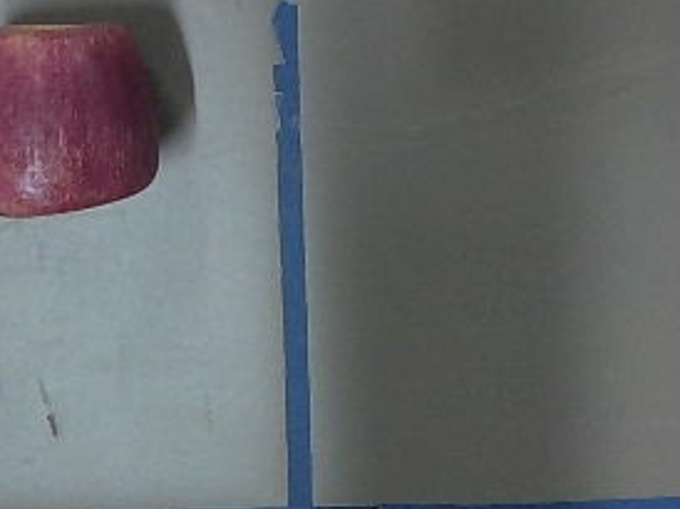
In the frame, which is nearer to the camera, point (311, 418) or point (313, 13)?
point (313, 13)

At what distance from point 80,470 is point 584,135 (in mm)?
249

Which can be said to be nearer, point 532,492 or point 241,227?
point 241,227

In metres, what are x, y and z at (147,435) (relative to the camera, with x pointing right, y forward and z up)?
(-0.080, 0.487, -0.075)

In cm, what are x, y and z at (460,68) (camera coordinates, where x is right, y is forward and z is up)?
(4.7, 45.0, 7.3)

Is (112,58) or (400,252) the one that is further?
(400,252)

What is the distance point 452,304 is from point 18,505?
20.1 centimetres

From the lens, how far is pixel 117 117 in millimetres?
392

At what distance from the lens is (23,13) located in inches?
17.29

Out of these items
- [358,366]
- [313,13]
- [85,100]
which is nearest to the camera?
[85,100]

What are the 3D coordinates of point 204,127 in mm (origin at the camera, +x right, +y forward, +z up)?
(-54, 454, 50)

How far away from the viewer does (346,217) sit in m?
0.465

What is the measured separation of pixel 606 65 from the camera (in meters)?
0.452

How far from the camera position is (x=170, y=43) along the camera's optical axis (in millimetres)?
445

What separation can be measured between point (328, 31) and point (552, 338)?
6.11 inches

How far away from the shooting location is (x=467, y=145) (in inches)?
18.06

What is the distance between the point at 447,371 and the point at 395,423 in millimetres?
31

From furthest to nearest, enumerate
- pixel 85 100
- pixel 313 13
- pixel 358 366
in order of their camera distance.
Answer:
pixel 358 366, pixel 313 13, pixel 85 100

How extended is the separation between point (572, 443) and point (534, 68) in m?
0.157

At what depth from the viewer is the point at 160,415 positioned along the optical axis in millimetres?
485

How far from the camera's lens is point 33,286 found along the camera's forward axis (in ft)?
1.538

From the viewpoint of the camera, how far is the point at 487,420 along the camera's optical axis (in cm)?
49.0

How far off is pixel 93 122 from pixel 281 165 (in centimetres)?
9.6
